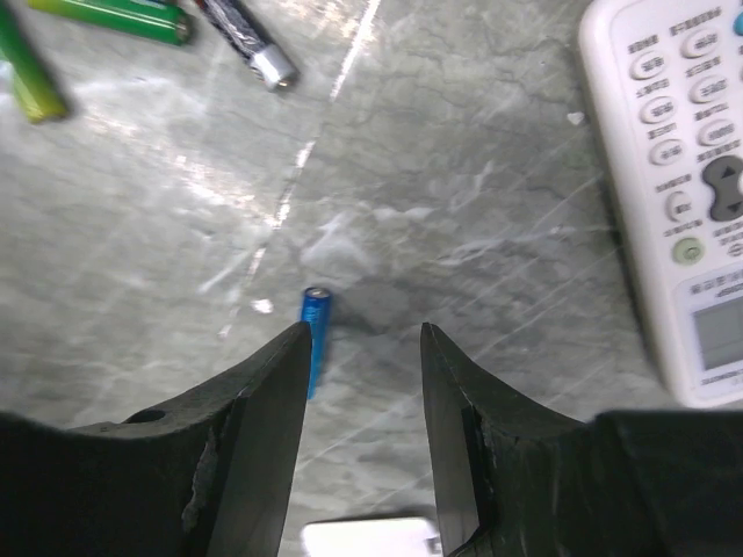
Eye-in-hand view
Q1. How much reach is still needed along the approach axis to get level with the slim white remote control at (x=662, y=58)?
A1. 3.3 centimeters

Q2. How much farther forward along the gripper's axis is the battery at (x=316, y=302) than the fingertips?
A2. 1.5 centimeters

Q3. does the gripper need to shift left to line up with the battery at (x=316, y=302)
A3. Yes

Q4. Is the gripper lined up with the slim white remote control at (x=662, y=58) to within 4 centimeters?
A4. No

